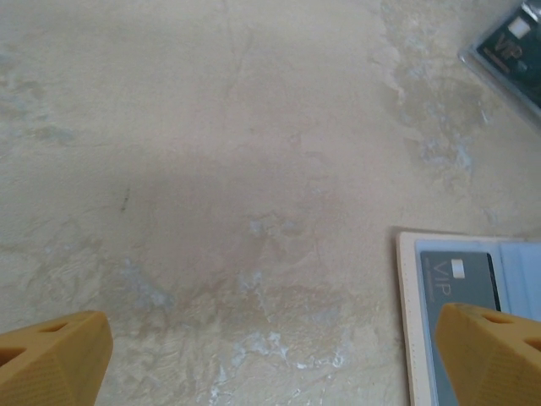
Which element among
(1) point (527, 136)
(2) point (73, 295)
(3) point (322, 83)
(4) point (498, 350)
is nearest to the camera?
(4) point (498, 350)

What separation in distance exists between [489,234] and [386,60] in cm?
14.3

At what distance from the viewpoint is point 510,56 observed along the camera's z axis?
0.244 metres

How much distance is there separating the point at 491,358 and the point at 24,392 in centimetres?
9.7

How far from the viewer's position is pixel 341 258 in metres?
0.195

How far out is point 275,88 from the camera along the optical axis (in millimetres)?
216

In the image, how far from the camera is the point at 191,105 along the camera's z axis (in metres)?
0.201

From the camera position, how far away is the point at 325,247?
19.5 cm

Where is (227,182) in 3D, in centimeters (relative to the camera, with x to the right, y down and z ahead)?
(-2.3, -1.1, 19.3)

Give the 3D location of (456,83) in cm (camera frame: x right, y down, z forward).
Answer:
(14.5, -9.0, 25.1)

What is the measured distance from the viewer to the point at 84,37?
0.650ft

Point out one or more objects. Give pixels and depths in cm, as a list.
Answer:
- card holder [407,320]: 19.0 cm

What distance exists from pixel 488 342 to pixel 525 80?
0.857ft

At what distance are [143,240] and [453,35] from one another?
0.923ft

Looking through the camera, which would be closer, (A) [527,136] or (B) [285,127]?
(B) [285,127]

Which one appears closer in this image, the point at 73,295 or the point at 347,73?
the point at 73,295

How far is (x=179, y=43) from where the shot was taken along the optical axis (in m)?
0.210

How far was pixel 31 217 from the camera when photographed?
16.6 centimetres
